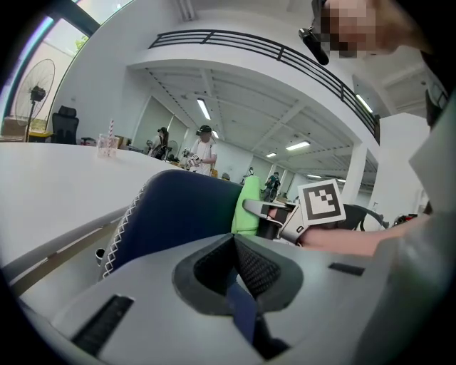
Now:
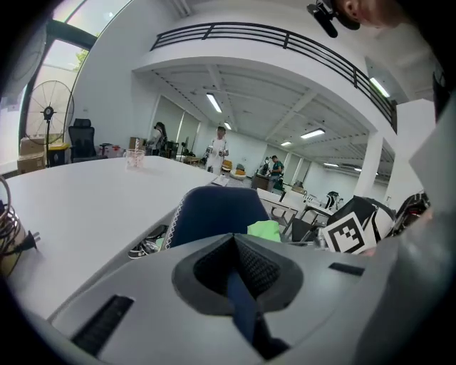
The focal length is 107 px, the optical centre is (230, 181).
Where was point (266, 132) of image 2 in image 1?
[253, 143]
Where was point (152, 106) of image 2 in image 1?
[141, 106]
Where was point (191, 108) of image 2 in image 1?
[180, 112]
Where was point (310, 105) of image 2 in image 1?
[297, 117]
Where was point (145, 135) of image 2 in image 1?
[130, 134]
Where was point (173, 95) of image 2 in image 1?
[164, 98]
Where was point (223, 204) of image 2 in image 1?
[205, 199]
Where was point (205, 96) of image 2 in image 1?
[196, 102]
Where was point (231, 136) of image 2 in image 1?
[219, 145]
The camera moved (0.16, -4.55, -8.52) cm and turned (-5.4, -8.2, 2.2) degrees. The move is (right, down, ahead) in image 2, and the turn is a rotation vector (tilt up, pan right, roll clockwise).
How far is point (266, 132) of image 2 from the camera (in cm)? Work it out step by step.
In image 1: (253, 143)
Lens distortion: small
Corrected for the turn = (253, 143) rotated by (5.4, 8.2, -2.2) degrees = (269, 128)
Shift in y = 128 - 132 = -4 px, too small to triangulate
Depth by eye ~ 458.2 cm
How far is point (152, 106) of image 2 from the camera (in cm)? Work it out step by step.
In image 1: (141, 106)
Lens distortion: too large to triangulate
Depth by eye ~ 242.7 cm
